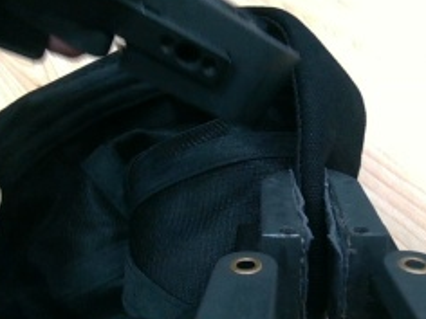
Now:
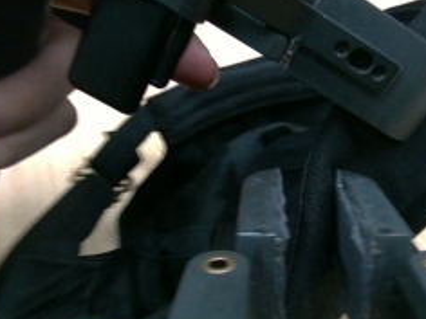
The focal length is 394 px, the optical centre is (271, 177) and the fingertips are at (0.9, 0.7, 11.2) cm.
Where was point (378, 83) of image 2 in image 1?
[209, 76]
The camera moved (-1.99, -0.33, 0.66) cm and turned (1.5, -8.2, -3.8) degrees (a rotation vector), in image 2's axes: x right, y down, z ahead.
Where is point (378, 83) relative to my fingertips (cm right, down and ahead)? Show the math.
Match in image 1: (209, 76)
Lens distortion: small
Corrected for the turn = (209, 76) rotated by (-1.5, 8.2, 3.8) degrees = (272, 86)
Parallax in x = 272 - 378 = -106 px
Pixels from centre = 272 - 271 = 1 px
Depth = (focal length × move right - pixels from centre × move ahead) / parallax = (394 × (-1.99) - 1 × 0.66) / (-106) = (-784.06 - 0.66) / (-106) = -784.72 / (-106) = 7.4 cm
Right of the camera = (x - centre x) × depth / focal length = (378 - 271) × 7.4 / 394 = 2.0 cm
Down from the camera = (y - centre y) × depth / focal length = (83 - 177) × 7.4 / 394 = -1.8 cm
Offset = (right, down, depth) - fingertips = (2.0, -1.8, 7.4) - (0.9, 0.7, 11.2) = (1.1, -2.5, -3.8) cm
Between the fingers? no
